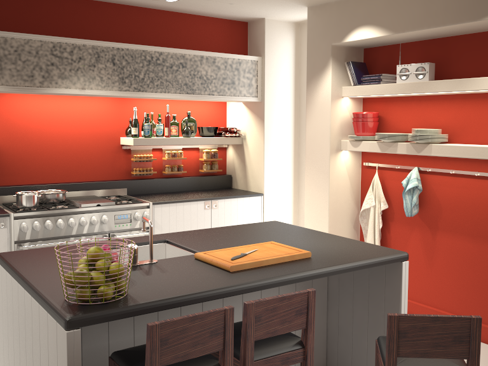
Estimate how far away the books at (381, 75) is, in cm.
535.5
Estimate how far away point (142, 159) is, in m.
6.296
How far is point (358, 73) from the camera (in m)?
5.477
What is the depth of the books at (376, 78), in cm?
536.1
